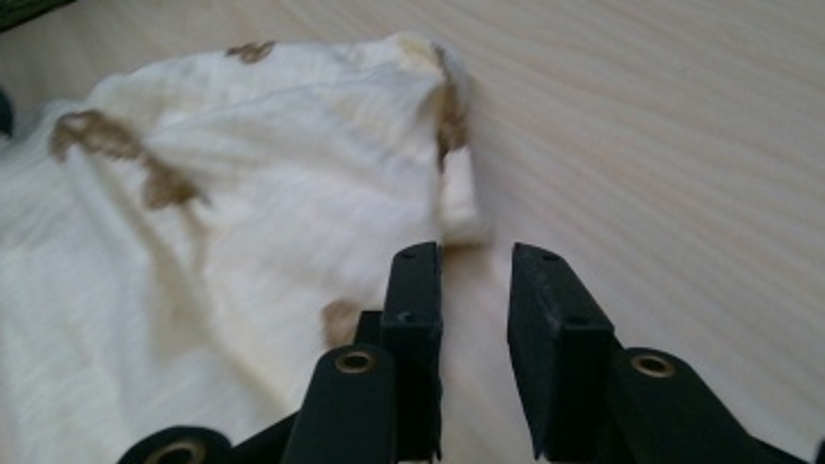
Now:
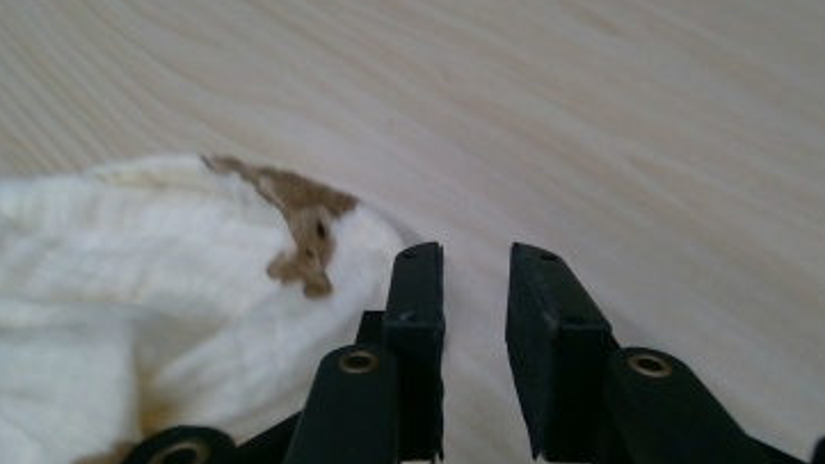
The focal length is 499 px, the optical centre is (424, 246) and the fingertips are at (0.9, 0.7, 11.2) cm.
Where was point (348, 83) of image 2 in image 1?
[638, 37]
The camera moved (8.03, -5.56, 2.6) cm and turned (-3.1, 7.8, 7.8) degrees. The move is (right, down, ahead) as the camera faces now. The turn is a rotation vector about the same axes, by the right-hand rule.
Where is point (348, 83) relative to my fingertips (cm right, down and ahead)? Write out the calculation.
Same point in image 1: (638, 37)
Lens distortion: small
Corrected for the turn = (638, 37) rotated by (3.1, -7.8, -7.8) degrees = (535, -8)
Shift in x = 535 - 348 = 187 px
Pixels from centre = 535 - 424 = 111 px
Depth = (focal length · move right - pixels from centre · move ahead) / shift = (499 · 8.03 - 111 · 2.6) / 187 = (4006.97 - 288.6) / 187 = 3718.37 / 187 = 19.9 cm
Right of the camera = (x - centre x) · depth / focal length = (348 - 424) · 19.9 / 499 = -3.0 cm
Down from the camera = (y - centre y) · depth / focal length = (83 - 246) · 19.9 / 499 = -6.5 cm
From the fingertips = (right, down, depth) - fingertips = (-3.0, -6.5, 19.9) - (0.9, 0.7, 11.2) = (-3.9, -7.2, 8.7) cm
Between the fingers? no
